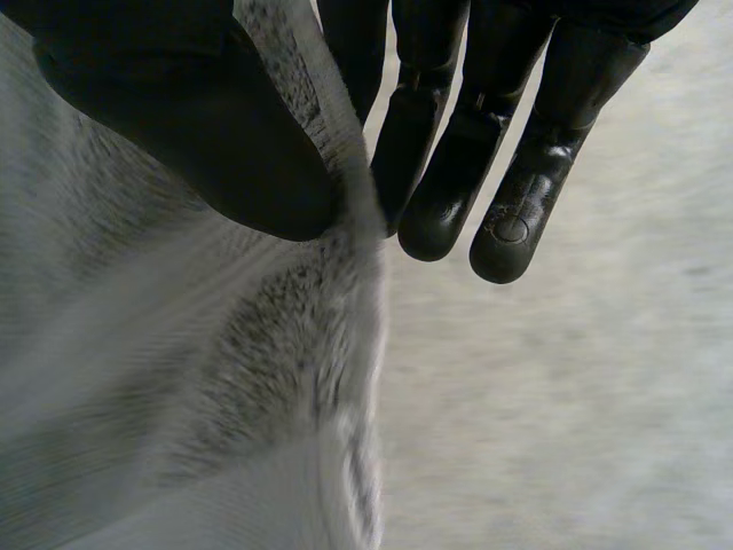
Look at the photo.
- please estimate depth for the spot at pixel (384, 387)
Reply in plain English.
- I'd estimate 0.530 m.
- I want to know how far the spot at pixel (397, 327) is from the spot at pixel (384, 437). Reply in plain English.
- They're about 0.128 m apart.
- At what distance from the camera does the spot at pixel (404, 314) appear? Reply in plain English.
- 0.542 m from the camera.
- Need depth of the spot at pixel (462, 267) from the camera. Reply in plain English.
- Somewhere near 0.558 m.
- Say the depth of the spot at pixel (384, 437). Reply in plain English.
- Its depth is about 0.522 m.
- Looking at this photo, what's the depth of the spot at pixel (414, 471)? Reply in plain English.
- Close to 0.519 m.
- The spot at pixel (397, 327) is how far from the camera? Reply in plain English.
- It's 0.539 m away.
